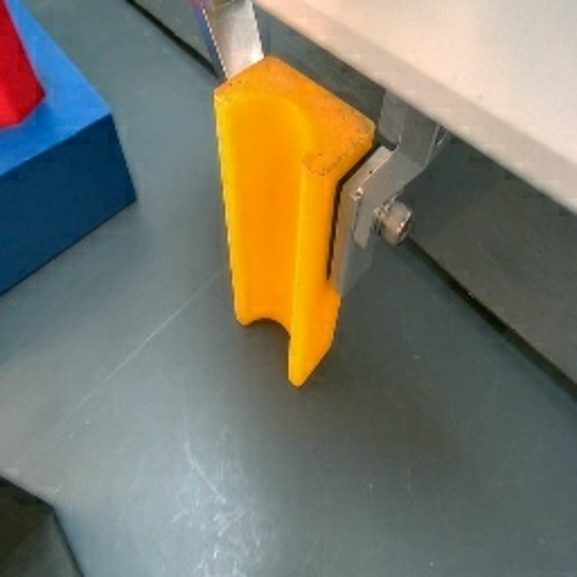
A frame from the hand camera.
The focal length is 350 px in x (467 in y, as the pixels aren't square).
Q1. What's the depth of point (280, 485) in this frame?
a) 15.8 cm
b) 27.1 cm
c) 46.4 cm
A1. a)

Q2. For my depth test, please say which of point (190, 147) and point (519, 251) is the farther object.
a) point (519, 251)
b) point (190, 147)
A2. b)

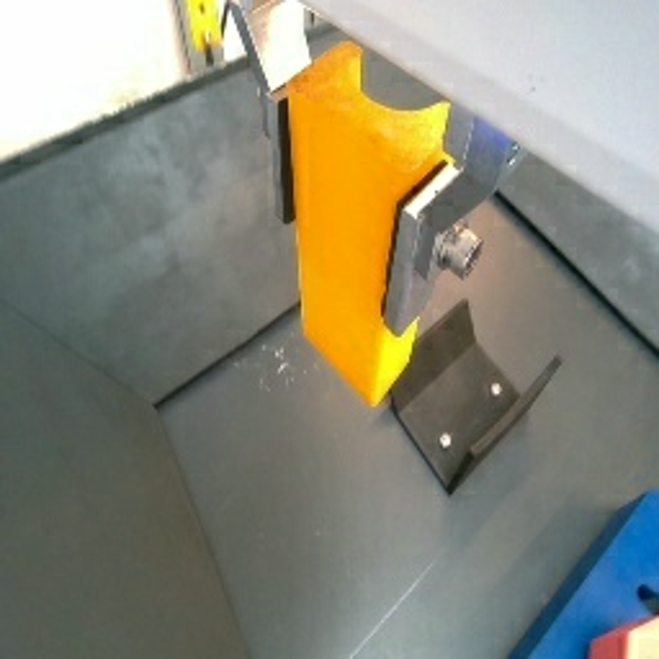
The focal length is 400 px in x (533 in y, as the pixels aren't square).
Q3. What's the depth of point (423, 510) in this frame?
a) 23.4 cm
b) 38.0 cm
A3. b)

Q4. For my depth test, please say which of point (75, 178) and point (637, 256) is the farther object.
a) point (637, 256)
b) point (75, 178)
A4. a)

